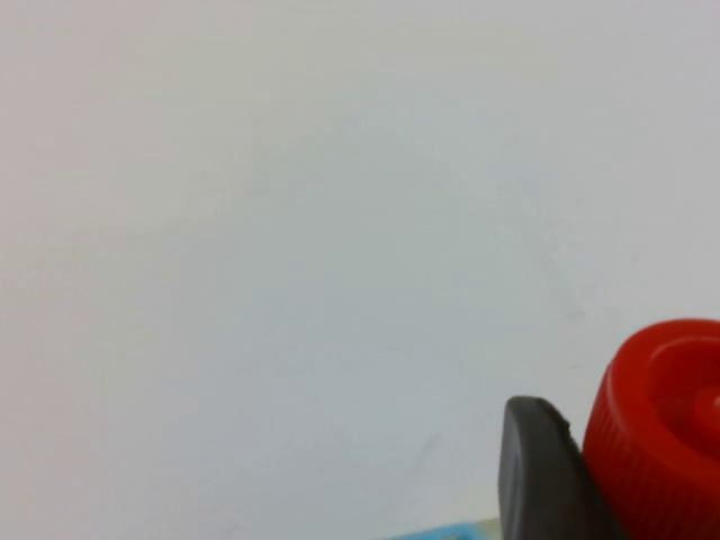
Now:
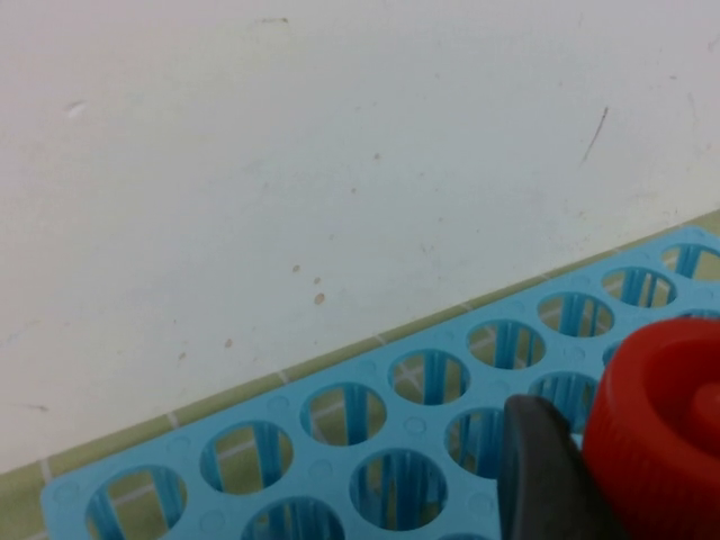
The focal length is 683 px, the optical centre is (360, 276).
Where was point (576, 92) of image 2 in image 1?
[408, 408]
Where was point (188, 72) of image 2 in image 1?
[171, 373]
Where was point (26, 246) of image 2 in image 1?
[49, 457]
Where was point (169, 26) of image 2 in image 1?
[167, 350]
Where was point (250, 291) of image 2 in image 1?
[174, 506]
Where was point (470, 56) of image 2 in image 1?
[339, 381]
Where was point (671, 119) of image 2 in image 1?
[477, 433]
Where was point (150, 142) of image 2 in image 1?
[138, 407]
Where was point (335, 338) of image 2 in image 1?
out of view
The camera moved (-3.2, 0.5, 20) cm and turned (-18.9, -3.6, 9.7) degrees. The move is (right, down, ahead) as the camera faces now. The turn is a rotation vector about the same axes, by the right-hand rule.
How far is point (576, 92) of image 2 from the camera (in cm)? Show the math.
In image 1: (408, 408)
Lens distortion: small
Corrected for the turn = (408, 408) rotated by (18.9, 3.6, -9.7) degrees = (454, 168)
Disparity in x = 454 - 576 = -122 px
Pixels from centre = 454 - 360 = 94 px
Depth = (focal length * move right - pixels from centre * move ahead) / disparity = (683 * (-3.2) - 94 * 20) / (-122) = (-2185.6 - 1880) / (-122) = -4065.6 / (-122) = 33.3 cm
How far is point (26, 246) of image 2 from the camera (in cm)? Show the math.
In image 1: (49, 457)
Lens distortion: small
Corrected for the turn = (49, 457) rotated by (18.9, 3.6, -9.7) degrees = (125, 270)
Disparity in x = 125 - 26 = 99 px
Pixels from centre = 125 - 360 = -235 px
Depth = (focal length * move right - pixels from centre * move ahead) / disparity = (683 * (-3.2) - (-235) * 20) / 99 = (-2185.6 - (-4700)) / 99 = 2514.4 / 99 = 25.4 cm
